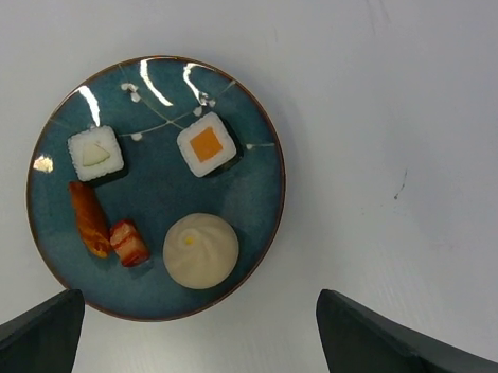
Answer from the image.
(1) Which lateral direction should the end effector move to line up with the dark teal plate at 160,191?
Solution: left
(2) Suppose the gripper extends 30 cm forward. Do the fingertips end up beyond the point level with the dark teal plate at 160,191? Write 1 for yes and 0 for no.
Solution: 1
